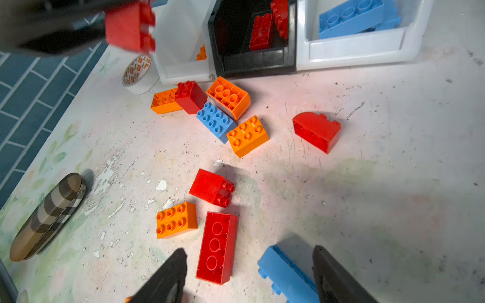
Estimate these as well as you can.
How much reach is still needed along the approach axis to get level with the long red lego at (214,266), in centimeters? Just the number.
Answer:
5.0
Relative to my fingertips, how far to the side is the white bin at (391,45), in centimeters? Just the number. Positive means left.
Answer:
-15.5
Relative to the gripper, where exactly is the long blue lego at (211,116): left/right, above/below, ahead/behind, in centimeters? Just the number. Positive means left and up and forward.
Answer:
(+5.3, +2.4, +19.5)
